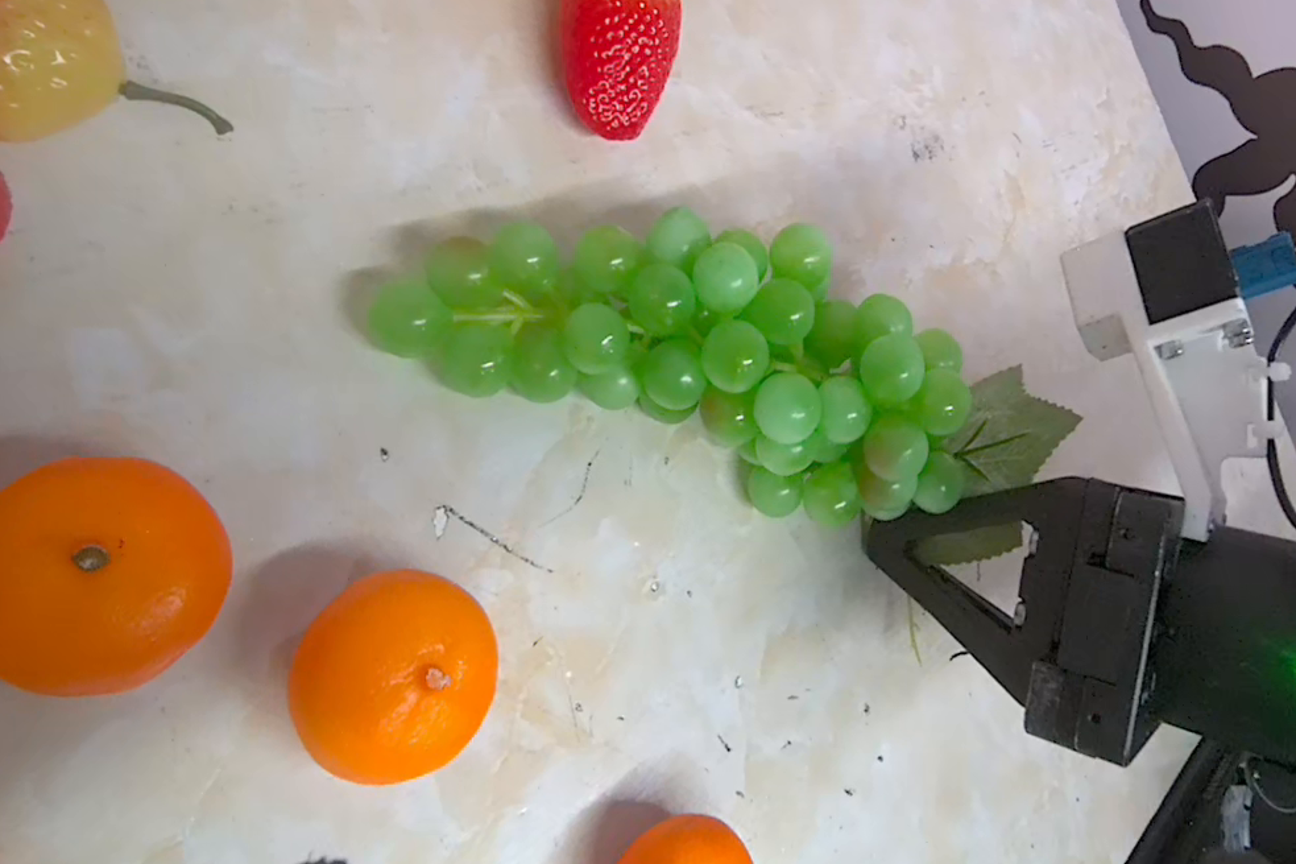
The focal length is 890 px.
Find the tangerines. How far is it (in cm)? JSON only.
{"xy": [392, 678], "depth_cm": 18.3}
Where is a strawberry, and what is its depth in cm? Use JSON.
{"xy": [617, 38], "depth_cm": 26.9}
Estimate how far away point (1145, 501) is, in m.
0.229
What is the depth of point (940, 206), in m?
0.398
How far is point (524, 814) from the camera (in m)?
0.221
